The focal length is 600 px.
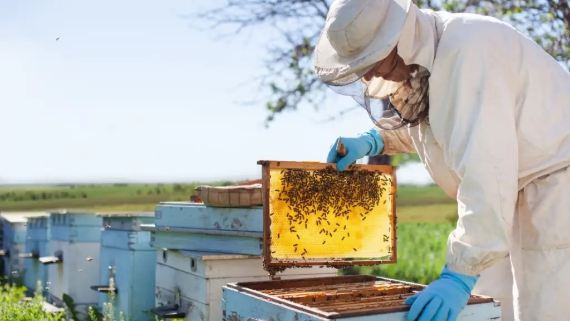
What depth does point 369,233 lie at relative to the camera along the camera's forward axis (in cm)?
330

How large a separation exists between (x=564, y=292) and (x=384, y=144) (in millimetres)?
1253

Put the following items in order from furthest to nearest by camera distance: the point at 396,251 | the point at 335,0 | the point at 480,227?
the point at 396,251, the point at 335,0, the point at 480,227

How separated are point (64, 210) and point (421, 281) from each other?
503cm

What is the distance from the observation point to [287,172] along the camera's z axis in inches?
119

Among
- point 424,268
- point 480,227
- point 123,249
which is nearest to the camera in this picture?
point 480,227

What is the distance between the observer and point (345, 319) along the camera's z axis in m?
1.92

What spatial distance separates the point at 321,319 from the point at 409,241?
11.9 meters

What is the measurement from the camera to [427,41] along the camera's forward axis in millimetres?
2418

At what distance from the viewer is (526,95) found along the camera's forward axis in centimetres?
244

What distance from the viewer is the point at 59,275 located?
6090 millimetres

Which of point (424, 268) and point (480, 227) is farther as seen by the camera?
point (424, 268)

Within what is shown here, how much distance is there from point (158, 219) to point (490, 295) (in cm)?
256

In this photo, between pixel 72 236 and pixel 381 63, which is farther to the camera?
pixel 72 236

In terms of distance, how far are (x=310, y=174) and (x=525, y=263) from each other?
3.65ft

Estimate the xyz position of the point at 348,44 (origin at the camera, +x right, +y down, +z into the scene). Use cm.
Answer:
(26, -47, 245)

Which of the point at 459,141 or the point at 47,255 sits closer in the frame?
the point at 459,141

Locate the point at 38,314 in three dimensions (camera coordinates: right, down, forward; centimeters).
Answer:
(-192, 120, 469)

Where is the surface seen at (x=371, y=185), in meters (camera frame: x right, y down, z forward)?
(0.47, 0.14, 3.26)

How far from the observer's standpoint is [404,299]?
2432 mm

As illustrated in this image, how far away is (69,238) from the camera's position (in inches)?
232

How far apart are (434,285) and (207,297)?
1.96 metres

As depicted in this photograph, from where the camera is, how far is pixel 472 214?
7.04 feet
